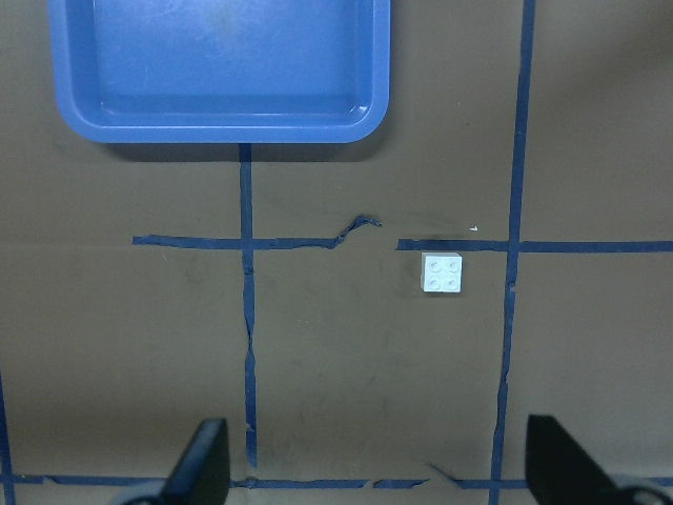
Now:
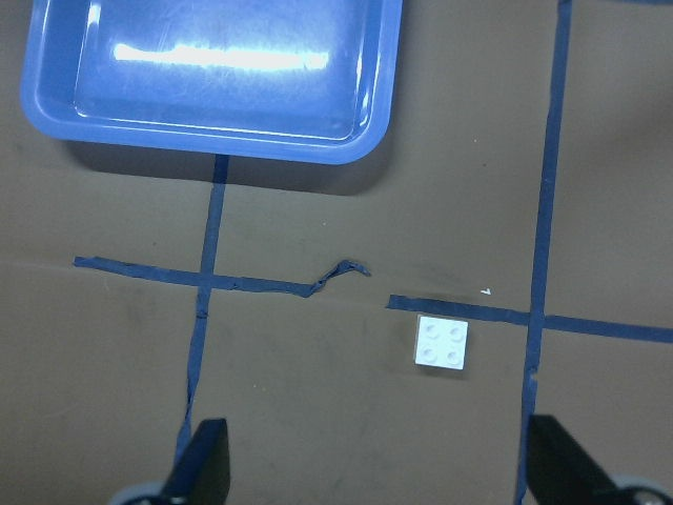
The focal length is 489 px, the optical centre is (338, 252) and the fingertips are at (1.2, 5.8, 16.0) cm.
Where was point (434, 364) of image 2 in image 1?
[438, 291]
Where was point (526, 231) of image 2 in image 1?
[503, 177]
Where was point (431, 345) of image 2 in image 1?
[435, 277]
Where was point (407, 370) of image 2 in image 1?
[416, 295]
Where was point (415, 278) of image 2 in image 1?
[417, 223]
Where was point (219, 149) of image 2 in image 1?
[244, 140]
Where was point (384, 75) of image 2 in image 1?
[380, 70]
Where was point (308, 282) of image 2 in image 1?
[332, 236]
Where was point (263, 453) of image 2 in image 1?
[312, 367]
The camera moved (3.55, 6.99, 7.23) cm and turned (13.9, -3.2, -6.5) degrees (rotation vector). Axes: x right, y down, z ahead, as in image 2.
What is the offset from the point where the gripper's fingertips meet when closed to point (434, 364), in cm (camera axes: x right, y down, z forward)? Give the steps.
Same point in image 1: (438, 291)
Lens distortion: small
Corrected for the turn = (438, 291) rotated by (-13.9, 3.2, 6.5) degrees = (461, 430)
Disparity in y = 430 − 364 = 66 px
Pixels from centre = 430 − 252 = 178 px
Depth = (focal length × move down − pixels from centre × move ahead) / disparity = (489 × 6.99 − 178 × 7.23) / 66 = (3418.11 − 1286.94) / 66 = 2131.17 / 66 = 32.3 cm
Right of the camera = (x − centre x) × depth / focal length = (434 − 338) × 32.3 / 489 = 6.3 cm
Down from the camera = (y − centre y) × depth / focal length = (364 − 252) × 32.3 / 489 = 7.4 cm
From the fingertips = (right, down, depth) − fingertips = (6.3, 7.4, 32.3) − (1.2, 5.8, 16.0) = (5.1, 1.6, 16.3) cm
Between the fingers? no
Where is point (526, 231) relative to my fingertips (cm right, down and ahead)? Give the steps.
Same point in image 1: (503, 177)
Lens distortion: small
Corrected for the turn = (503, 177) rotated by (-13.9, 3.2, 6.5) degrees = (534, 317)
Disparity in y = 317 − 231 = 86 px
Pixels from centre = 317 − 252 = 65 px
Depth = (focal length × move down − pixels from centre × move ahead) / disparity = (489 × 6.99 − 65 × 7.23) / 86 = (3418.11 − 469.95) / 86 = 2948.16 / 86 = 34.3 cm
Right of the camera = (x − centre x) × depth / focal length = (526 − 338) × 34.3 / 489 = 13.2 cm
Down from the camera = (y − centre y) × depth / focal length = (231 − 252) × 34.3 / 489 = -1.5 cm
From the fingertips = (right, down, depth) − fingertips = (13.2, -1.5, 34.3) − (1.2, 5.8, 16.0) = (12.0, -7.3, 18.3) cm
Between the fingers? no
